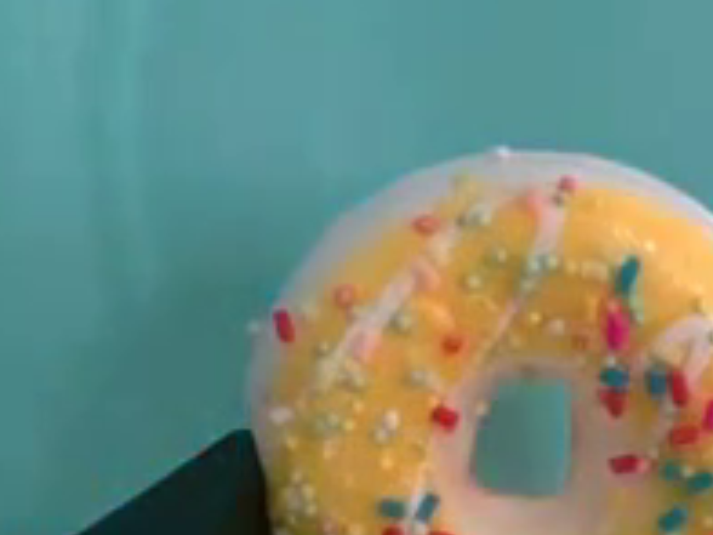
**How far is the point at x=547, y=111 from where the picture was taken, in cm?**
The point at x=547, y=111 is at a depth of 12.3cm.

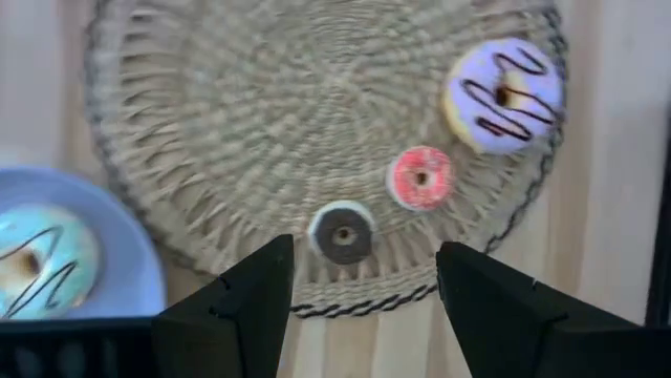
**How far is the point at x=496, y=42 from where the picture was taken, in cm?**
The point at x=496, y=42 is at a depth of 23.9cm.

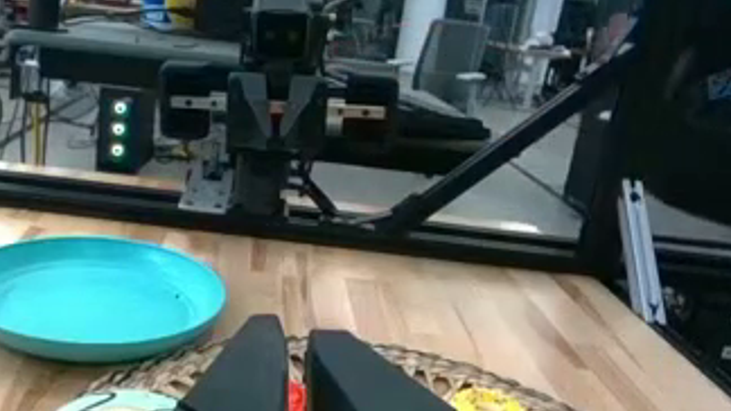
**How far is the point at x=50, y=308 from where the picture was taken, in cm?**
The point at x=50, y=308 is at a depth of 42.9cm.

